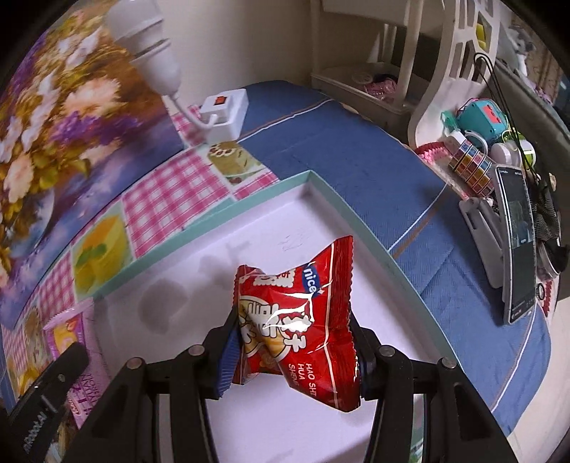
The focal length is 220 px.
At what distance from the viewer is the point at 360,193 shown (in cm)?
20.6

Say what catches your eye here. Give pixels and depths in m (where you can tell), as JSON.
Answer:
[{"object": "puffy red snack packet", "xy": [295, 313], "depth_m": 0.079}, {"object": "socket block", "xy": [220, 110], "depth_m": 0.215}, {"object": "purple packet", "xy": [71, 331]}, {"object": "stand", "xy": [482, 243]}]

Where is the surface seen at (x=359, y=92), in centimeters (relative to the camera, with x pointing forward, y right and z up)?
(29.6, 12.4, 27.8)

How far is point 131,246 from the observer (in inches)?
7.64

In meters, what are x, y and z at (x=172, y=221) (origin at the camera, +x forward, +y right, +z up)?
(0.202, -0.121, 0.030)

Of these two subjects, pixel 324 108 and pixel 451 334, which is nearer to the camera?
pixel 451 334

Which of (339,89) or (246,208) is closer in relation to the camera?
(246,208)

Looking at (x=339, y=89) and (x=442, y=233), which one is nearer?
(x=442, y=233)

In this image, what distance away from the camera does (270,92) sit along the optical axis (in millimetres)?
316

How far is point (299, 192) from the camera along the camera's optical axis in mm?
197

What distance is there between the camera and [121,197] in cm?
23.0

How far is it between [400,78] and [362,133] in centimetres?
13.0

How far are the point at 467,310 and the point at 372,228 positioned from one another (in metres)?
0.13

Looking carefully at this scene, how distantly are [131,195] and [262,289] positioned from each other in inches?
10.26

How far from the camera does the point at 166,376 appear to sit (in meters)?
0.06

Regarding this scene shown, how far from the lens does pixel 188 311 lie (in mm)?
162

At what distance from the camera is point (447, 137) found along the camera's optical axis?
0.24m

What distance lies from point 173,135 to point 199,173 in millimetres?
80
